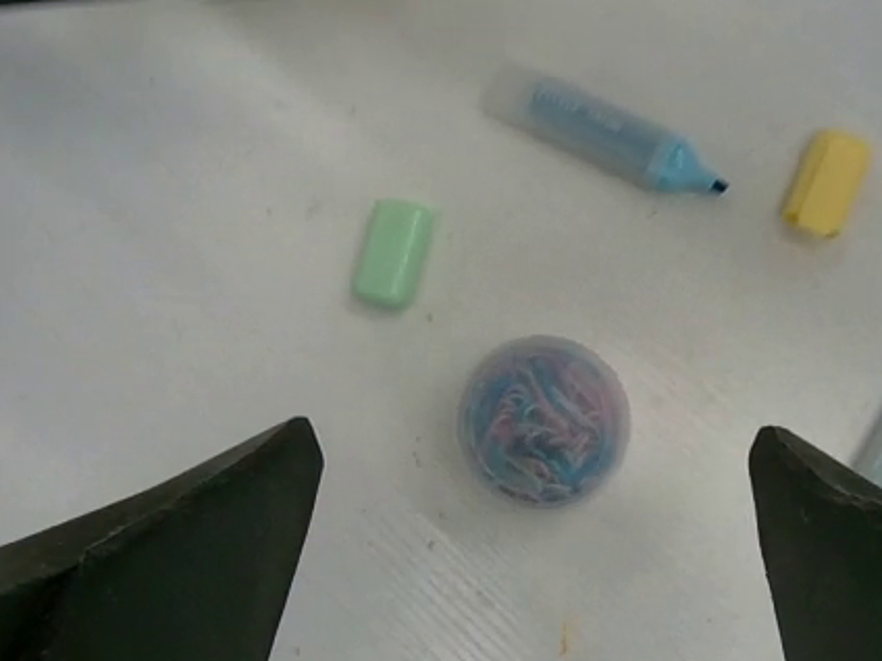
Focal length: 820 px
* **the green highlighter at pixel x=387, y=275 depth from viewpoint:** 12 inches.
* **width of the yellow stub at pixel x=837, y=165:** 1 inch.
* **the yellow stub at pixel x=837, y=165 camera depth:** 12 inches.
* **the green highlighter at pixel x=387, y=275_width:** 1 inch.
